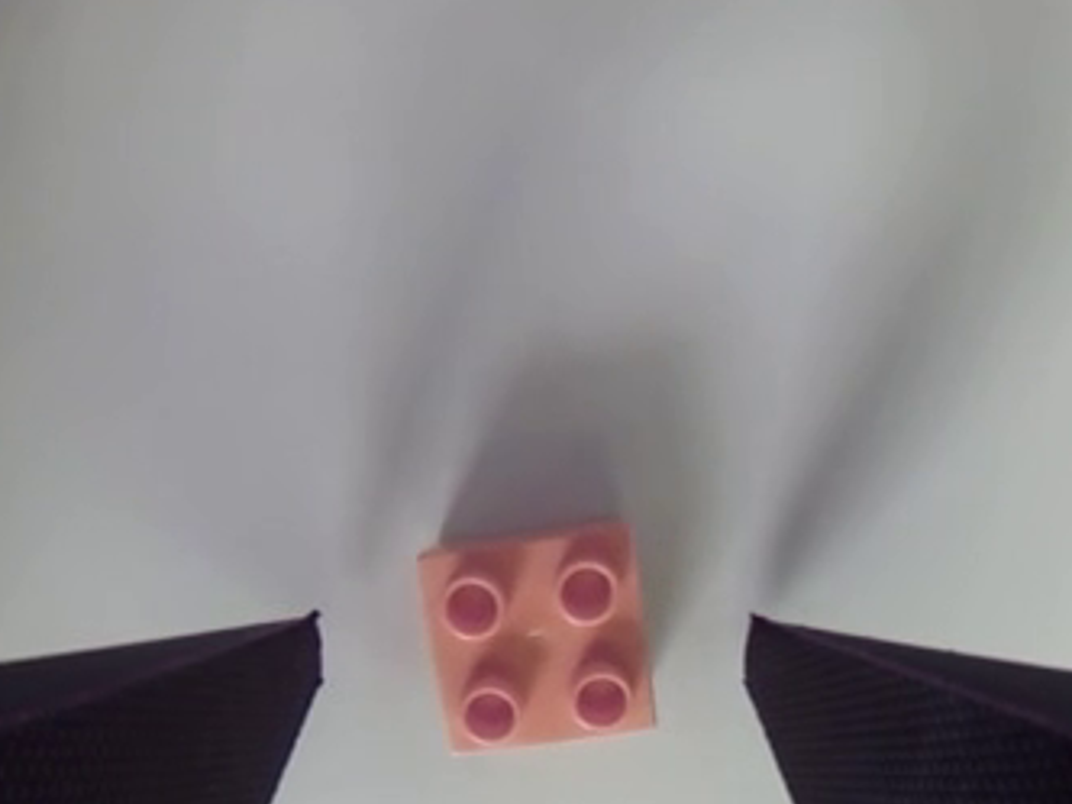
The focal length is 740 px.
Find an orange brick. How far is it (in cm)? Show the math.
Pixel: (531, 598)
Edges: (435, 653), (643, 623)
Size in pixels = √((643 - 435)² + (653 - 623)²) = 210 px
Actual size ≈ 3.1 cm
Depth = focal length × actual size / size in pixels = 740 × 3.1 / 210 = 10.9 cm
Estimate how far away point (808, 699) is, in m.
0.087
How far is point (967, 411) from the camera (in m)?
0.121
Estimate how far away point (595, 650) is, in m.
0.104
